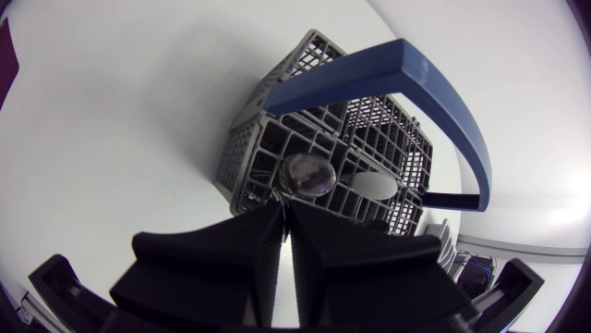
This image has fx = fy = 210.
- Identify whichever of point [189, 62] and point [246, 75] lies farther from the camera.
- Point [246, 75] is farther.
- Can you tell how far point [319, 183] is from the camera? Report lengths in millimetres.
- Close to 114 mm.
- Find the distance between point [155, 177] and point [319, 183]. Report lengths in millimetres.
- I get 178 mm.
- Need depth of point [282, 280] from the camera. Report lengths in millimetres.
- Depth: 255 mm.
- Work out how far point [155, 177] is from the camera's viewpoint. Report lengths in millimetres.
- Roughly 193 mm.
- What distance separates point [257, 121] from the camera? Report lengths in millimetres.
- 123 mm, roughly.
